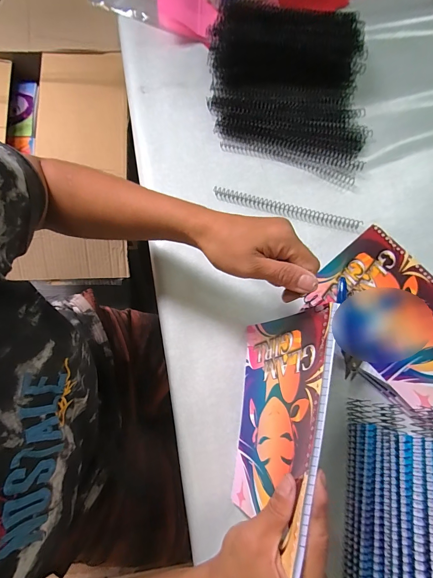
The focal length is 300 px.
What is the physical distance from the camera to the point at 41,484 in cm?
22.3

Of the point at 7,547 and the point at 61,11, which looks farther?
the point at 61,11

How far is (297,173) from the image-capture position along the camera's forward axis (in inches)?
18.78

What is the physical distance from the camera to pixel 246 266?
26.9cm

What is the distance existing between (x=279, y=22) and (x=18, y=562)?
26.31 inches

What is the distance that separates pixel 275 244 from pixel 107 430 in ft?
1.108

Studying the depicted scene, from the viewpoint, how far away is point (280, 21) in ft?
1.481

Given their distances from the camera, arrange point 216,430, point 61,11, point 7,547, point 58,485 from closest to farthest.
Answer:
point 7,547 → point 58,485 → point 216,430 → point 61,11

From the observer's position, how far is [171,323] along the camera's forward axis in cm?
38.3

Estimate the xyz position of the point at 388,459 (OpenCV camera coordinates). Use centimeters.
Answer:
(16.6, 17.0, 31.6)

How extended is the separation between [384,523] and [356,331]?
0.194 meters

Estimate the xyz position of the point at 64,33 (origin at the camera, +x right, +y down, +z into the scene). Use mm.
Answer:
(-340, -558, 646)

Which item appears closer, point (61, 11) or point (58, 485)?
point (58, 485)

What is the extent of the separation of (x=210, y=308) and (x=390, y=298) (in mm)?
224

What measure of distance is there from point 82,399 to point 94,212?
0.192 meters

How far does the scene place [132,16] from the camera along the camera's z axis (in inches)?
21.38

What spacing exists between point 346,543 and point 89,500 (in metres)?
0.315

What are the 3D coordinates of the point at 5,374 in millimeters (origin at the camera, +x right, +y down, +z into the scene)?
(-150, 61, 195)

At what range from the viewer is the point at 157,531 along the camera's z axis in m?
0.410

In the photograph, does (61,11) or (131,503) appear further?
(61,11)

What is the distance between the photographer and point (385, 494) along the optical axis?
31.2 centimetres

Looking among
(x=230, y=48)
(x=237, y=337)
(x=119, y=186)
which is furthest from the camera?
(x=230, y=48)

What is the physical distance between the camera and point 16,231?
25.8 centimetres
